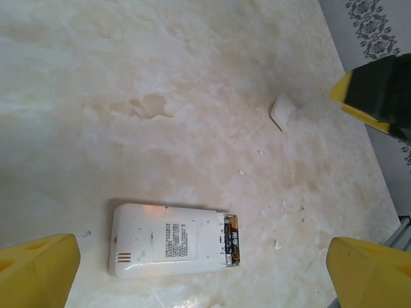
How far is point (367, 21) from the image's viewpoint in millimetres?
658

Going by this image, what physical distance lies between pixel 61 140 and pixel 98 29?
0.117 meters

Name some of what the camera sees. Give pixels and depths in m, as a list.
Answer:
- batteries [232, 239]: 0.244 m
- remote control [168, 240]: 0.197 m

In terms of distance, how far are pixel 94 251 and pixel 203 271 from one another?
0.090 meters

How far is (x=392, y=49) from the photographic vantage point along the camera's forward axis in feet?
2.048

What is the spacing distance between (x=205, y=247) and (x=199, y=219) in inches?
0.97

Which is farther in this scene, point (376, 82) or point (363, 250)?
point (376, 82)

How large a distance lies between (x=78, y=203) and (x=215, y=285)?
143mm

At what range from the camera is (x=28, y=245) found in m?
0.080

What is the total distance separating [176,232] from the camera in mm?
204

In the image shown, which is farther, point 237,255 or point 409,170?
point 409,170

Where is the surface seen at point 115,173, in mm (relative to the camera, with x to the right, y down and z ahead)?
(-70, 15, 206)

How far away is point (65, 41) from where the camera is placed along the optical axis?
0.693 feet

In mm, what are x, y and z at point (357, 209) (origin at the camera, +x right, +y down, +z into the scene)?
(288, 98, 461)

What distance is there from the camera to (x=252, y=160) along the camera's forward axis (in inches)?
12.45

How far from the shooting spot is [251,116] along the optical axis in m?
0.341

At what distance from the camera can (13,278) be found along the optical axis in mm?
63
